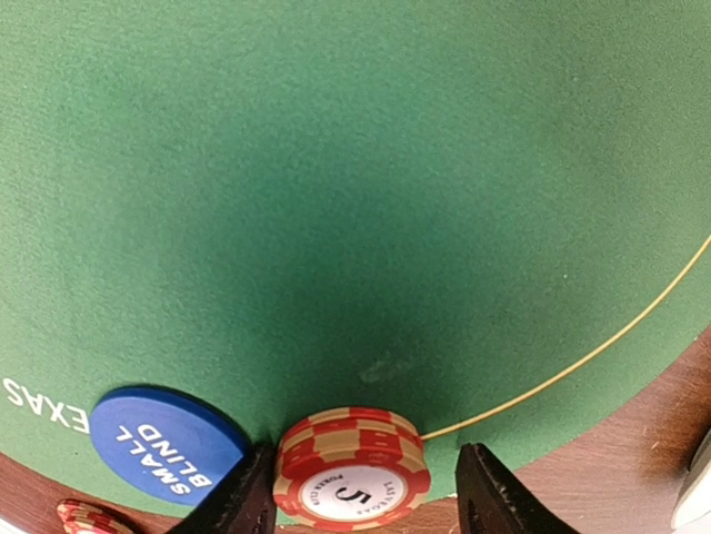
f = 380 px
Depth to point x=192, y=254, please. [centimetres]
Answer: It's about 6.8 centimetres away.
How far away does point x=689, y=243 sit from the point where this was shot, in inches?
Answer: 3.2 inches.
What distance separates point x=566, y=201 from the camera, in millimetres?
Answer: Approximately 72 millimetres.
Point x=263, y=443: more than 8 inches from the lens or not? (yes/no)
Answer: No
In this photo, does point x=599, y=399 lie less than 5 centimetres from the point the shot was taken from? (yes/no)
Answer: No
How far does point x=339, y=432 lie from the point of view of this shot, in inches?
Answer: Its depth is about 3.1 inches.
